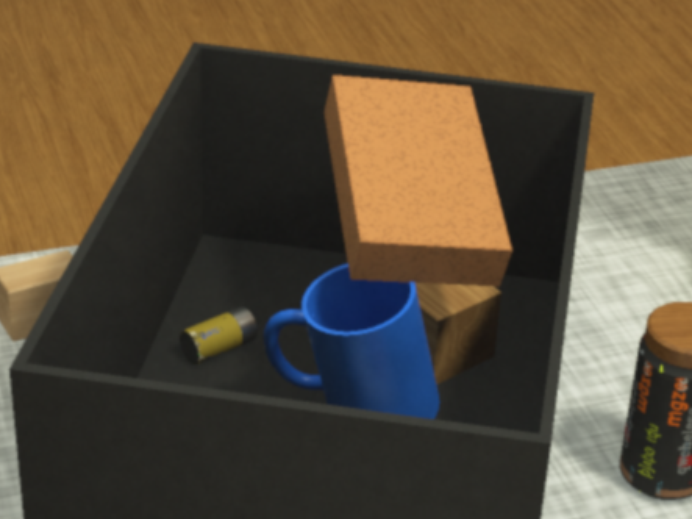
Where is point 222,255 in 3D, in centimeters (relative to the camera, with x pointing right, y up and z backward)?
(-9.6, 0.3, -133.8)

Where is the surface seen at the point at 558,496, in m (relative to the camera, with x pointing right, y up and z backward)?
(0.141, -0.158, -1.126)

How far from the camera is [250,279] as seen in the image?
131.4 centimetres

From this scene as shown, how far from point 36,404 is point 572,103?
1.567 feet

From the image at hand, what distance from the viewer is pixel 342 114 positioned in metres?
1.16

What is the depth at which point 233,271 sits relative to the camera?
1322mm

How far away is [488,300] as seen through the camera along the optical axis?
3.952 ft

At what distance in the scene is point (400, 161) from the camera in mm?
1137

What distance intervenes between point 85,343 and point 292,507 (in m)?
0.19

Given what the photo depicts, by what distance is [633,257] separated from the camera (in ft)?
4.47

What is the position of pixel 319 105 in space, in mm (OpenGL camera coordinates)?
(-20, 115, -1275)

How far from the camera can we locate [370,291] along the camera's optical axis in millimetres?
1146

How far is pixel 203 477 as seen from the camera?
968 mm

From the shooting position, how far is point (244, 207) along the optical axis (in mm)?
1339

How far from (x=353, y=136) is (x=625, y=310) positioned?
289 millimetres
